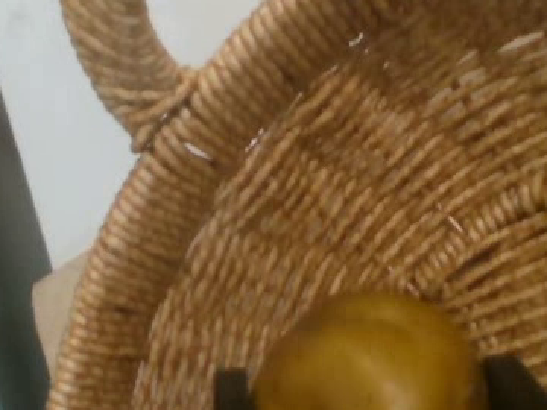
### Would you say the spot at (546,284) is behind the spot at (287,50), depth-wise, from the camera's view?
Yes.

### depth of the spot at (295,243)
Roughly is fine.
9 inches.

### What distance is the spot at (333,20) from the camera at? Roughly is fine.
7 inches.

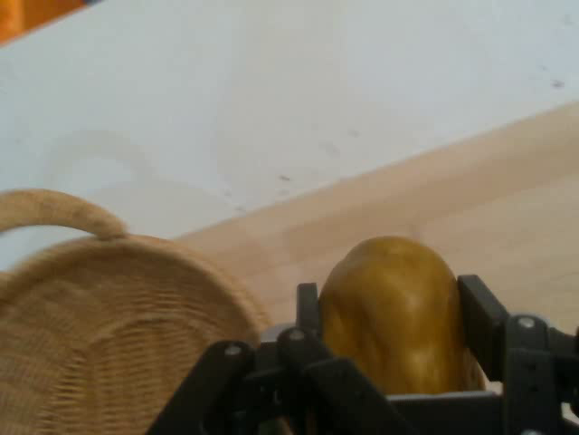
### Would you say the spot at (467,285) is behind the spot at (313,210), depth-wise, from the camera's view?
No.

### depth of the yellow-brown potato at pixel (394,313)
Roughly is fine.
6 inches.

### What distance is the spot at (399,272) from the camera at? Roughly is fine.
7 inches.

